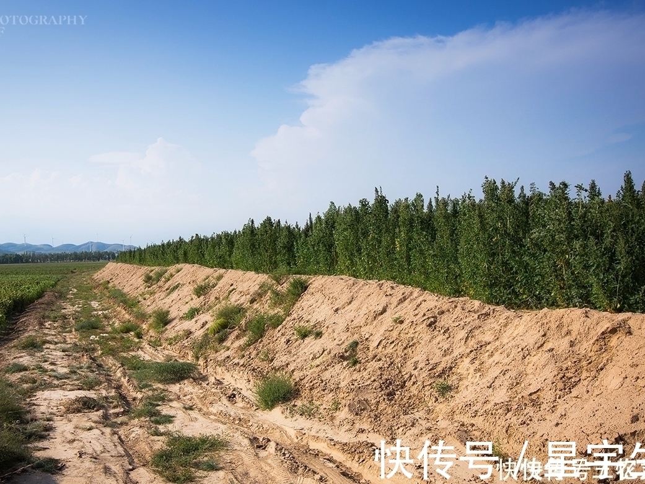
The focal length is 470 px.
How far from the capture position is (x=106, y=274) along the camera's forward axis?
5926cm

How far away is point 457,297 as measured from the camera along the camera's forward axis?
1102 cm

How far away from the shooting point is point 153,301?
1061 inches

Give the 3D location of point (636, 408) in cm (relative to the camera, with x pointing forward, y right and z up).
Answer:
(649, 412, -220)

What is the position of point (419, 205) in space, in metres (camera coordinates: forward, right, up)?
(15.34, 3.11, 1.17)

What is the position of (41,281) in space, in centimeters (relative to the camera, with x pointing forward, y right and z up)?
(4896, -3070, -435)

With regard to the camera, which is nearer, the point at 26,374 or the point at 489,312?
the point at 489,312

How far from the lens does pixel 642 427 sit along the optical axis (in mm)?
6257

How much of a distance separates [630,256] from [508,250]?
7.80 feet

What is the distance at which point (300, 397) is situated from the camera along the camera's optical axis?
10.1m

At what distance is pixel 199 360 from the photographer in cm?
1425

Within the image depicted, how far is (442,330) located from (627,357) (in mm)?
3395

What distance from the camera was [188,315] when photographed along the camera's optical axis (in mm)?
19257

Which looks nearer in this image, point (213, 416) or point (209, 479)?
point (209, 479)

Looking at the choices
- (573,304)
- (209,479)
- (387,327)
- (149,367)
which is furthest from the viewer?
(149,367)

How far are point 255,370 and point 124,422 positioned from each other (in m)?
3.85

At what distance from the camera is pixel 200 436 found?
8.16 m

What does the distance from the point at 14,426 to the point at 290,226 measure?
1688cm

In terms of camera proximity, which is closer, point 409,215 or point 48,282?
point 409,215

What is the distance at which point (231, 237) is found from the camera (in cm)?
3148

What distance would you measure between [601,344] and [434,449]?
305cm

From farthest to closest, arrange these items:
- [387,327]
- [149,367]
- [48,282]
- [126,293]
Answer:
[48,282], [126,293], [149,367], [387,327]

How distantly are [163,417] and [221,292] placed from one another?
11.0 meters
